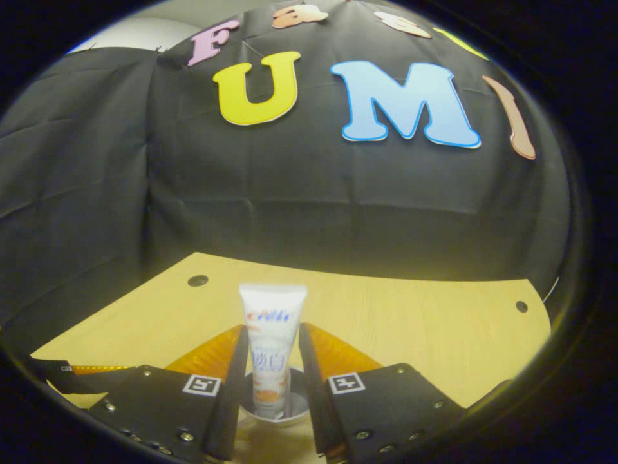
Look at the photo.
From the viewpoint of this photo, pixel (258, 370) is 117 millimeters away.
A straight line from pixel (196, 254) to pixel (432, 283) would be 638 millimeters long.
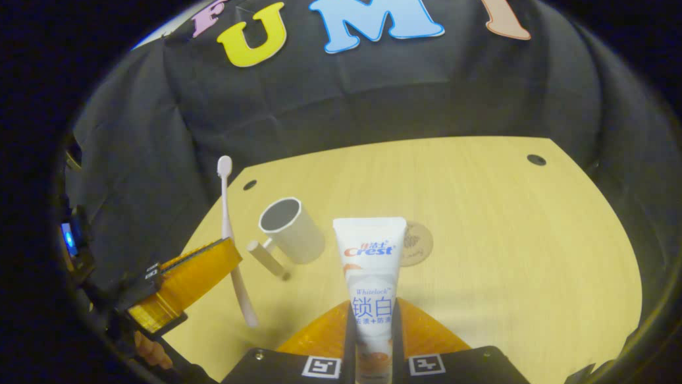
From the viewpoint of this photo, pixel (196, 240) is 481 millimeters away.
A straight line from the toothpaste @ (370, 269) to pixel (196, 240) would be 573 millimeters long.
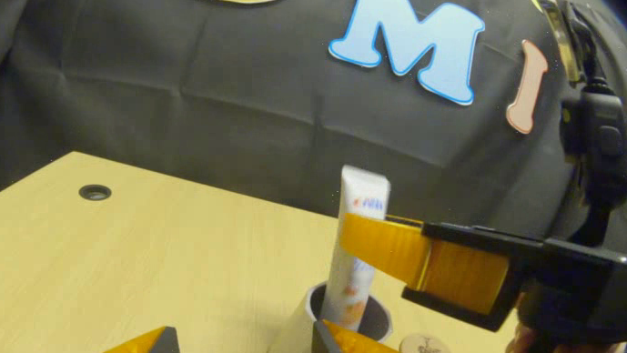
From the viewpoint of this photo, the white cup @ (293, 346) is 220 millimeters away.
A straight line from pixel (460, 222) to the toothpaste tube @ (348, 285) would be 839 millimeters long.
